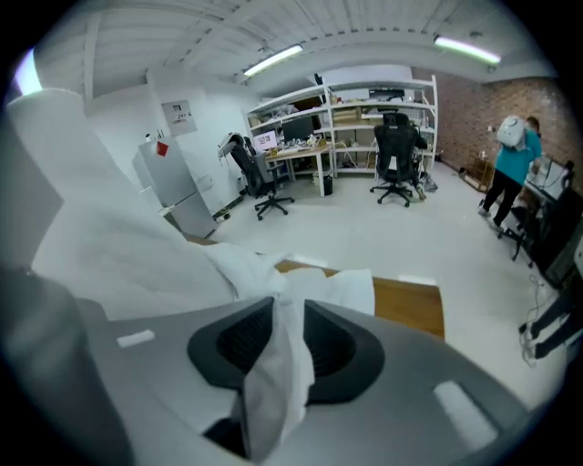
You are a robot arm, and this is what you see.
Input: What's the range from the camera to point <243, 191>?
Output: 256 centimeters
